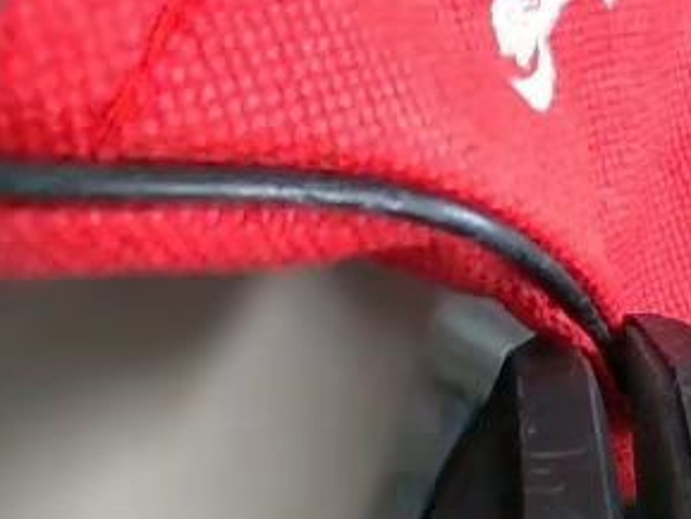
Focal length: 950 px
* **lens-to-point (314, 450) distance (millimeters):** 131
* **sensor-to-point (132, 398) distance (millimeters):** 117
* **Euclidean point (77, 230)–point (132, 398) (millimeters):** 52
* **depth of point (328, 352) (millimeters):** 133
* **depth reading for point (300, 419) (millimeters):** 130
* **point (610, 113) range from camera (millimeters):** 114
